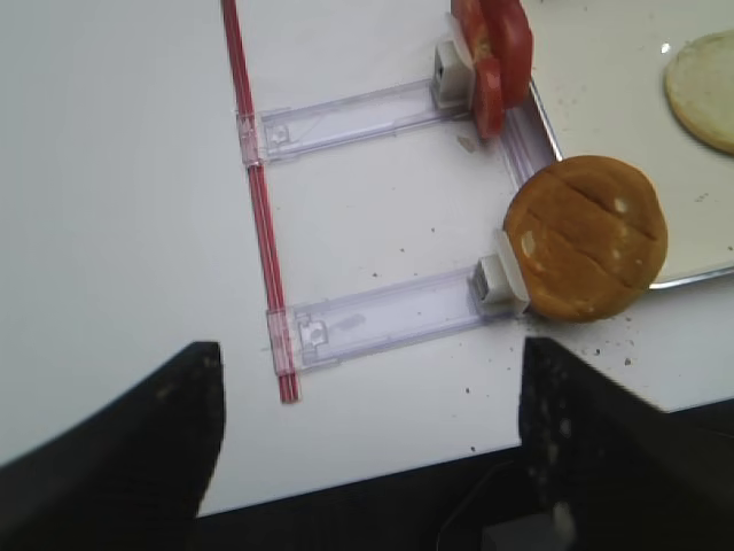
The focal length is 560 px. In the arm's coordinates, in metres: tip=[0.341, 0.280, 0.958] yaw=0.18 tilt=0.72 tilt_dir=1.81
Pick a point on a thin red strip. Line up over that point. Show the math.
Thin red strip: at (256, 172)
Spot straight below the gripper: (388, 422)
Error right in the image ≈ -0.083 m
Error up in the image ≈ 0.158 m
Image right, in the arm's axes = (cos(yaw), sin(yaw)) = (cos(0.18), sin(0.18)) = (0.984, 0.179)
Image up, in the arm's axes = (-sin(yaw), cos(yaw)) = (-0.179, 0.984)
Move = error right * image right + error up * image up = -0.083 * (0.984, 0.179) + 0.158 * (-0.179, 0.984) = (-0.110, 0.141) m
Goal = tip + move = (0.341, 0.280) + (-0.110, 0.141) = (0.231, 0.421) m
Length of the move = sqrt((-0.110)^2 + 0.141^2) = 0.179 m
Lined up before moving (within 0.02 m)? 0.179 >= 0.02, so no
